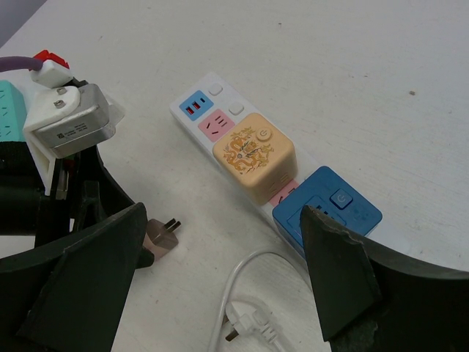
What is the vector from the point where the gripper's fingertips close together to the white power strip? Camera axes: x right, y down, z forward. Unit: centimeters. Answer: (-0.5, -11.0, 19.6)
